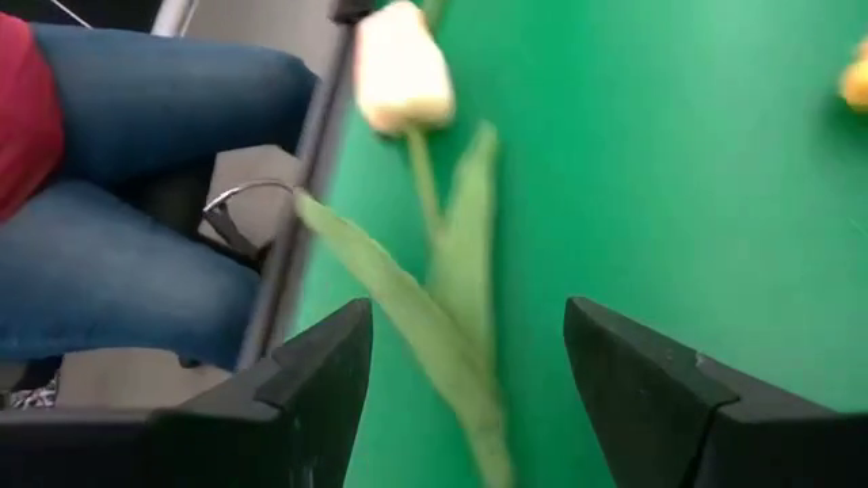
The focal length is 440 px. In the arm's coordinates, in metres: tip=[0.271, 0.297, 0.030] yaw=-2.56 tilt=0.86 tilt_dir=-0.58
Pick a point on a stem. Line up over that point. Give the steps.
Stem: at (421, 157)
Going straight down, the gripper lands at: (505, 336)
Error right in the picture ~ -0.028 m
Error up in the picture ~ 0.070 m
Picture right, in the arm's axes = (cos(yaw), sin(yaw)) = (cos(-2.56), sin(-2.56)) = (-0.836, -0.549)
Picture up, in the arm's axes = (-sin(yaw), cos(yaw)) = (0.549, -0.836)
Move = error right * picture right + error up * picture up = -0.028 * (-0.836, -0.549) + 0.070 * (0.549, -0.836) = (0.062, -0.043) m
Target = tip + move = (0.271, 0.297) + (0.062, -0.043) = (0.333, 0.254) m
Length of the move = sqrt(0.062**2 + (-0.043)**2) = 0.075 m
Already lined up (within 0.02 m)? 0.075 >= 0.02, so no
